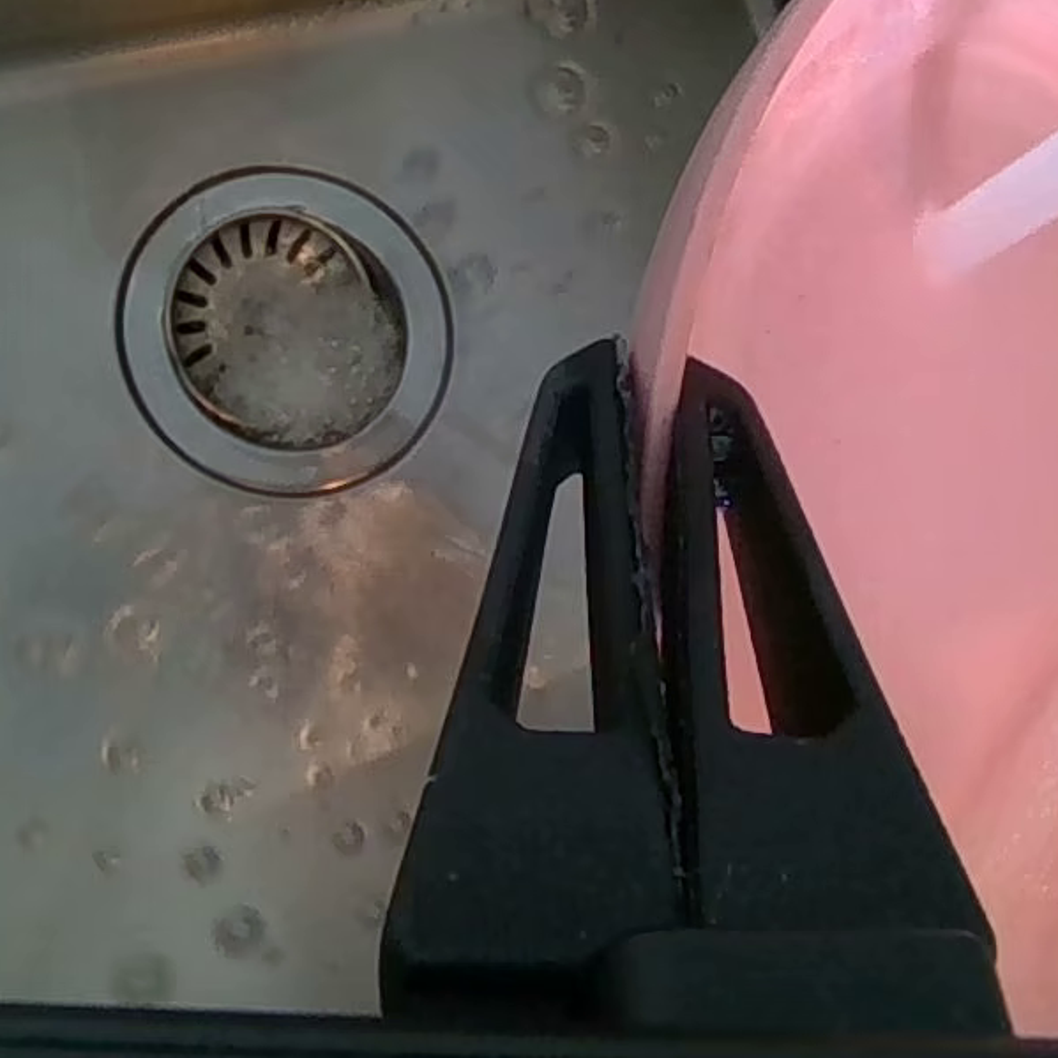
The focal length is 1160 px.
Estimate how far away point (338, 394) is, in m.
0.42
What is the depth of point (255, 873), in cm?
37.6
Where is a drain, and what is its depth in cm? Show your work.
Location: (283, 318)
Edges: (119, 332), (449, 332)
Size in the image = 449 - 119 = 330 px
Actual size: about 11.8 cm
Depth = focal length * actual size / size in the image = 1160 * 11.8 / 330 = 41.5 cm
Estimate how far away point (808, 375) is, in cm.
17.4
